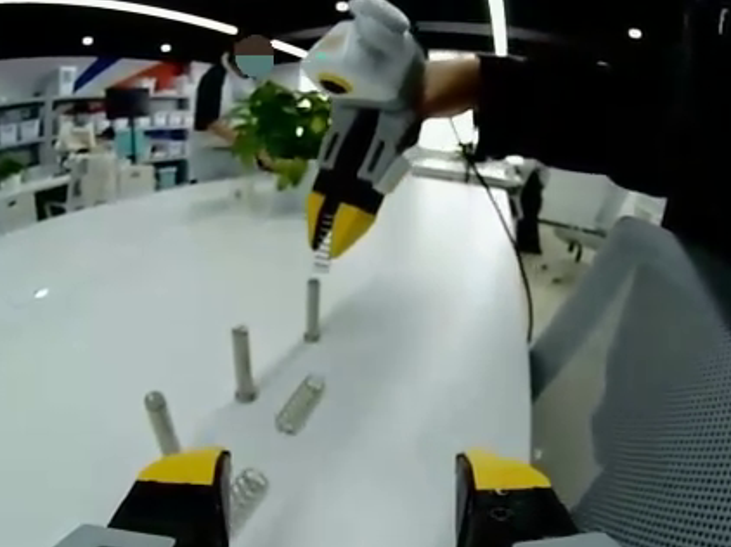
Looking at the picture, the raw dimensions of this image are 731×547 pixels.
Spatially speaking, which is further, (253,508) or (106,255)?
(106,255)

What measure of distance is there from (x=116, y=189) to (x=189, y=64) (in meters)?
3.40

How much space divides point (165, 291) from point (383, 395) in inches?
12.02

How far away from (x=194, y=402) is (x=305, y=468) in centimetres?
10.1

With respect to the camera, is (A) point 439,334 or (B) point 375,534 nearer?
(B) point 375,534

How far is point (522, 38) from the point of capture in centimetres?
355.5

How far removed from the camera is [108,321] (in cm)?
32.5

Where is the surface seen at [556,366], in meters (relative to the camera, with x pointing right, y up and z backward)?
(0.181, -0.086, -0.304)

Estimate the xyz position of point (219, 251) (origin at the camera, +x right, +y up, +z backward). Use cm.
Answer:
(-23.9, 3.6, -56.5)

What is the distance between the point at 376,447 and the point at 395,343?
5.30 inches

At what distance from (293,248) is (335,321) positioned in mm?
265

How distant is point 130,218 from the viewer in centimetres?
78.7

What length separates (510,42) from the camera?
3.71 meters

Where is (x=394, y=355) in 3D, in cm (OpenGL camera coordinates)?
(2.6, -7.3, -32.2)

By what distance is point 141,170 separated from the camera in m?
2.71

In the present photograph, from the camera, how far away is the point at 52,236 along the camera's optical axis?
0.63 metres

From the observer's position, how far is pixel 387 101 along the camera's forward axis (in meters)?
0.24

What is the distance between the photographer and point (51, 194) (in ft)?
7.05

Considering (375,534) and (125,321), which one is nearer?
(375,534)

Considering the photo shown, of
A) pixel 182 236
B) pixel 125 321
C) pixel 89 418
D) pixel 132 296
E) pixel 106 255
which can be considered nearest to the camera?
pixel 89 418

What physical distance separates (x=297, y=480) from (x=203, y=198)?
3.504ft

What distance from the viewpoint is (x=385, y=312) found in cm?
40.1

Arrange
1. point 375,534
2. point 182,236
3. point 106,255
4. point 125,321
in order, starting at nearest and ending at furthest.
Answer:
point 375,534 → point 125,321 → point 106,255 → point 182,236
